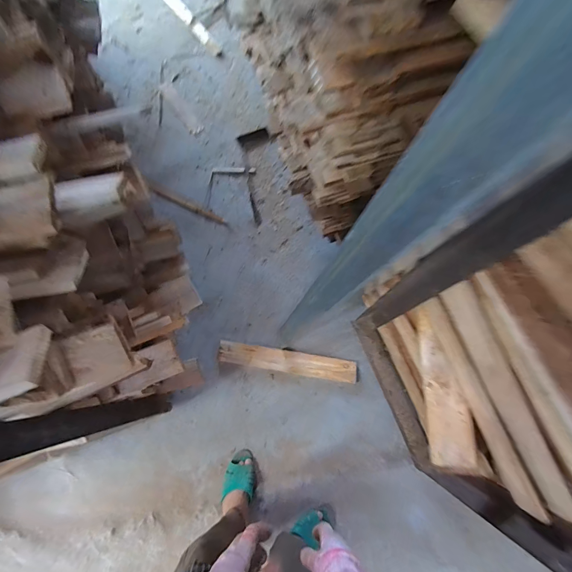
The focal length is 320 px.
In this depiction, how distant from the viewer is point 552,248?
322 mm

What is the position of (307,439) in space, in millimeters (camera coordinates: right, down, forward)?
(70, 506, 1053)

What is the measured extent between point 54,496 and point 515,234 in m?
1.39

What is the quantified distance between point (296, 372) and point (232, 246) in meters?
0.53

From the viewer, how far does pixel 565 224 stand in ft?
0.98

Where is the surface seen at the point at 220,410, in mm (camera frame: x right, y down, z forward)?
(-223, 425, 1090)

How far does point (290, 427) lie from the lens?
106.5cm

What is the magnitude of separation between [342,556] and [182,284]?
0.57 metres

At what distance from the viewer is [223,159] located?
133.5 centimetres

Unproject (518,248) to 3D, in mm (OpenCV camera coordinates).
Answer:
(264, -42, 361)

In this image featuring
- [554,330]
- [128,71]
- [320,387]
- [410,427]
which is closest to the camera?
[554,330]

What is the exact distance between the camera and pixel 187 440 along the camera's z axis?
107.0 centimetres

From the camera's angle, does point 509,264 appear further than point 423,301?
No

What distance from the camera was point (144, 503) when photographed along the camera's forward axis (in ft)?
3.31

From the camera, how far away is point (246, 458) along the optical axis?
1.04 metres

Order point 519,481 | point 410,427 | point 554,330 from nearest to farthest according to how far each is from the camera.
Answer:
point 554,330
point 519,481
point 410,427

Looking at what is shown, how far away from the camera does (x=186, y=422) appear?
1078 mm

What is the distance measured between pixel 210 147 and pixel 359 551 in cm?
152.9

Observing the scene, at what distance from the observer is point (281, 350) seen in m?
1.10

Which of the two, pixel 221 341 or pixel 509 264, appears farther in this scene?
pixel 221 341

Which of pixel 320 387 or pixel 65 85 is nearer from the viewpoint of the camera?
pixel 65 85

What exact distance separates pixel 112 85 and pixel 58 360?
143.6 cm

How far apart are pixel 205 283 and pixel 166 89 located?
936mm
